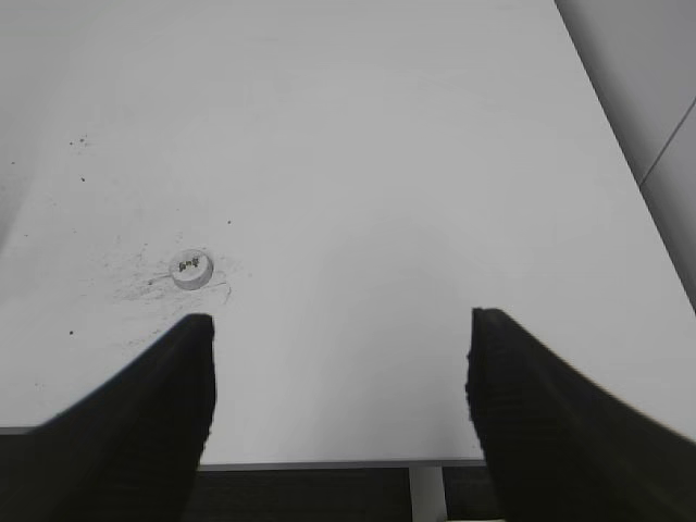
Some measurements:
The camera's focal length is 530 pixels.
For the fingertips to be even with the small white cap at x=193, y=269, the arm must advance 26 centimetres.
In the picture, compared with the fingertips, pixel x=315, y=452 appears lower.
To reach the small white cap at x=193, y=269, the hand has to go left.
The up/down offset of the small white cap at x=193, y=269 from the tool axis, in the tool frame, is 11 centimetres down.
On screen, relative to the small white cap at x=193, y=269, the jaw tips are lower.
